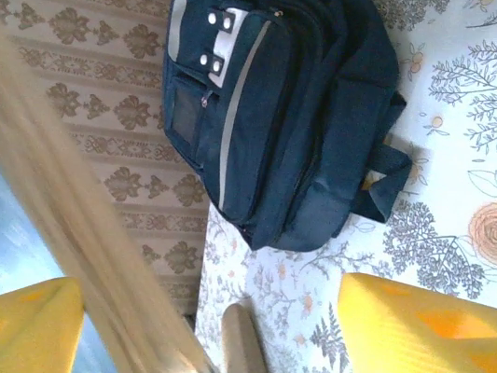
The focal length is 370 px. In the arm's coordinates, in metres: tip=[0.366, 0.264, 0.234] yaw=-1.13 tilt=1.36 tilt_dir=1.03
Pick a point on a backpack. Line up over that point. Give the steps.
Backpack: at (283, 104)
Spot straight below the gripper: right of the picture
Error right in the picture ~ -0.141 m
Error up in the picture ~ 0.193 m
Picture right, in the arm's axes = (cos(yaw), sin(yaw)) = (cos(-1.13), sin(-1.13)) = (0.427, -0.904)
Picture up, in the arm's axes = (-sin(yaw), cos(yaw)) = (0.904, 0.427)
Move = error right * picture right + error up * picture up = -0.141 * (0.427, -0.904) + 0.193 * (0.904, 0.427) = (0.114, 0.210) m
Target = tip + move = (0.366, 0.264) + (0.114, 0.210) = (0.480, 0.474) m
Length of the move = sqrt(0.114**2 + 0.210**2) = 0.239 m
Lined up before the move (within 0.02 m)? 0.239 >= 0.02, so no
